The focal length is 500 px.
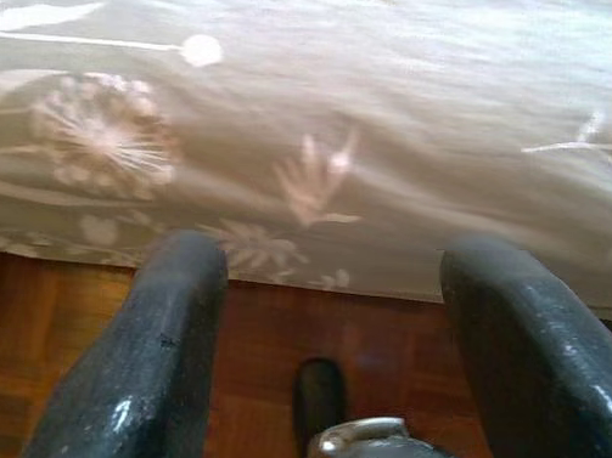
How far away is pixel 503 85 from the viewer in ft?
0.915

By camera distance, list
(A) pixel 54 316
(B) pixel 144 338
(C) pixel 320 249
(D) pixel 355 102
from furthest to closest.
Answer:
(A) pixel 54 316 → (C) pixel 320 249 → (D) pixel 355 102 → (B) pixel 144 338

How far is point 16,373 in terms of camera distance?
0.667 meters

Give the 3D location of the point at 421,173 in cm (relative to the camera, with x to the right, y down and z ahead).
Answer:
(6.5, -3.2, 28.4)

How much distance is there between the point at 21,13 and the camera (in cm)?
28.7

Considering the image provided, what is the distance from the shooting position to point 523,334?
0.070m

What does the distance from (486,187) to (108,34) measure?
0.238m

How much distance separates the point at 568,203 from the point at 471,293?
23.1cm

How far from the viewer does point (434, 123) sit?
0.279 metres

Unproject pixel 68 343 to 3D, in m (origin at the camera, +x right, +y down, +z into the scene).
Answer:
(-0.333, 0.160, 0.674)

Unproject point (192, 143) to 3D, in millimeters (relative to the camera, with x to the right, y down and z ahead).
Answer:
(-68, -50, 287)

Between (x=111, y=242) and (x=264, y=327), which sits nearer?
(x=111, y=242)

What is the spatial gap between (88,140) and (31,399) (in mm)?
531

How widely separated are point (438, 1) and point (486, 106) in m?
0.069

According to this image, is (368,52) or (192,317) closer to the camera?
(192,317)

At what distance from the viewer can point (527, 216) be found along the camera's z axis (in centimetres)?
29.0

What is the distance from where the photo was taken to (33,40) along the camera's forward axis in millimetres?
285

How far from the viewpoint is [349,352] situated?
0.685 metres

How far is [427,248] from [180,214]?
161mm

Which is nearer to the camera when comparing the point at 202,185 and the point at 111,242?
the point at 202,185

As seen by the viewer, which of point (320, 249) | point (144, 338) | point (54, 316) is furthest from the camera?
point (54, 316)

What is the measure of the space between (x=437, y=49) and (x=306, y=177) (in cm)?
10.6

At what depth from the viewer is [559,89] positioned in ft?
0.914
